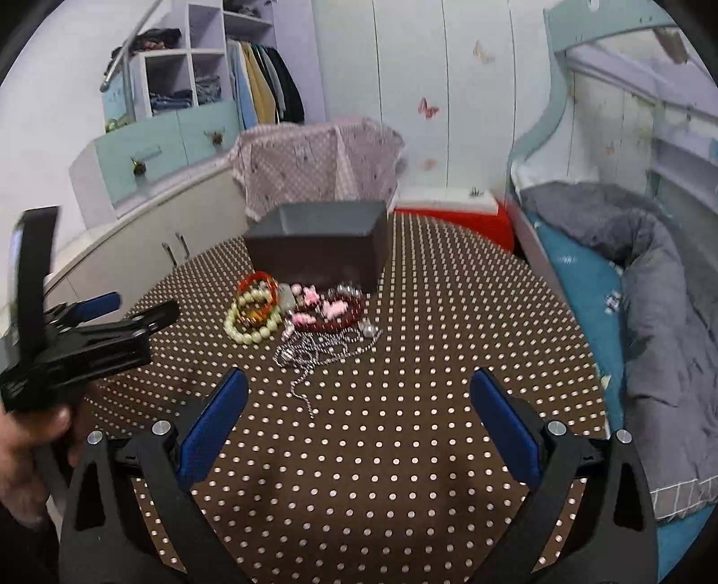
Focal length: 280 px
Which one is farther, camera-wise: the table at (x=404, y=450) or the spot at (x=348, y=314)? spot at (x=348, y=314)
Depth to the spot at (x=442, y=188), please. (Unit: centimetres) 152.7
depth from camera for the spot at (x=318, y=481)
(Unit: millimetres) 141
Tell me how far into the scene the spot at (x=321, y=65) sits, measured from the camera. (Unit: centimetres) 124.1
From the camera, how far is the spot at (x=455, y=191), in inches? 58.3
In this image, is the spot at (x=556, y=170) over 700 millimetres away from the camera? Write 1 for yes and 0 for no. 1
